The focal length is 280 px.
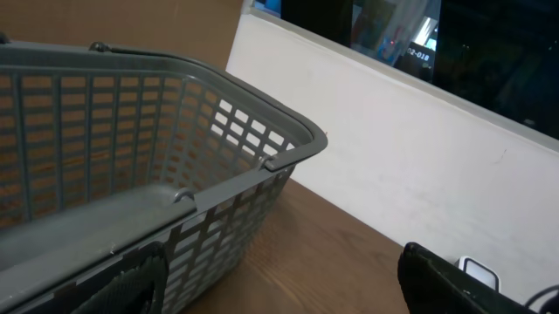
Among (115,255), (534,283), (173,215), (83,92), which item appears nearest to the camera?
(115,255)

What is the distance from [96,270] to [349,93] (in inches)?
25.78

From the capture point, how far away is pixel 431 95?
632mm

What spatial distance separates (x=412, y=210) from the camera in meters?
0.688

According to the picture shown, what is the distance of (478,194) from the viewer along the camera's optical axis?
61.7cm

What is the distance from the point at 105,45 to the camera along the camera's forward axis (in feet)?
1.183

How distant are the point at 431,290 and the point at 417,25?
0.693m

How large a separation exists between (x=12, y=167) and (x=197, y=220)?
26.8cm

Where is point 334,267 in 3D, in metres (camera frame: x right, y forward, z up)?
(0.108, 0.568, -0.221)

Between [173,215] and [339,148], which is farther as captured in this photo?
[339,148]

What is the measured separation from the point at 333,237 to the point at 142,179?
1.378ft

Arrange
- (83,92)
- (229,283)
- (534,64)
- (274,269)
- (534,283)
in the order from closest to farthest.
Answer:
(83,92) → (229,283) → (274,269) → (534,64) → (534,283)

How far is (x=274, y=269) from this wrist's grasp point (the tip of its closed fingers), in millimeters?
450

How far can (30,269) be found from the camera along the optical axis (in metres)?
0.110

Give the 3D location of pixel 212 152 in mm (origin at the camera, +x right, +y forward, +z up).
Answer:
(-118, 489, 9)

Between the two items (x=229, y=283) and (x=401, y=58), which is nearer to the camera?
(x=229, y=283)

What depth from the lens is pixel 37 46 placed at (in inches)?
12.02

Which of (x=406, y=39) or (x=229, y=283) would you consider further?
(x=406, y=39)

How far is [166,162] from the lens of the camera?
1.742 ft

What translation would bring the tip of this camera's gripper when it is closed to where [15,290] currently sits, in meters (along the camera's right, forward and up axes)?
(-0.097, 0.009, -0.015)

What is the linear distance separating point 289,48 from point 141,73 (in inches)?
16.98

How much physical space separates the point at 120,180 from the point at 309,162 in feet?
1.536

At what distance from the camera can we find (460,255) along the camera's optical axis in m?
0.659

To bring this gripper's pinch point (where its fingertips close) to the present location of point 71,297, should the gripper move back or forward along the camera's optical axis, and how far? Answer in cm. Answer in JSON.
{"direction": "back", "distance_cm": 3.5}

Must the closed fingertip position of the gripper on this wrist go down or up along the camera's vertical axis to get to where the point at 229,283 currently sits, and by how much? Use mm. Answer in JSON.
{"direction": "down", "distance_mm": 169}

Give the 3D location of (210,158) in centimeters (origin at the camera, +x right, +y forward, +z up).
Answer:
(-12.3, 49.5, -0.2)

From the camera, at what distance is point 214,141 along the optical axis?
488 millimetres
